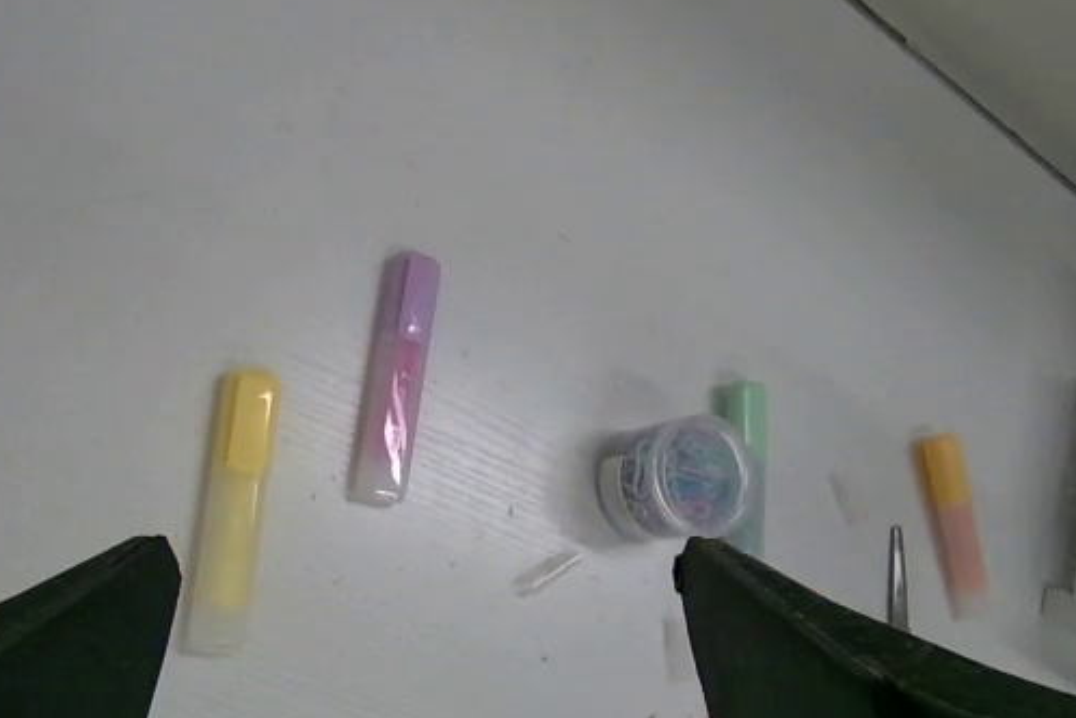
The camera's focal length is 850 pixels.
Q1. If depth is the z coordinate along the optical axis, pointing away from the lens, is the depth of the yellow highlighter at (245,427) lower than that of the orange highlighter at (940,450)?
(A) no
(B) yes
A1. (B) yes

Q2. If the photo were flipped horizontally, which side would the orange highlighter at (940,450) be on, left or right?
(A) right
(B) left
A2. (B) left

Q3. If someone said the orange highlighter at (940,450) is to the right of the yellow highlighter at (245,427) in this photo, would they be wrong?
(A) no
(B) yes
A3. (A) no

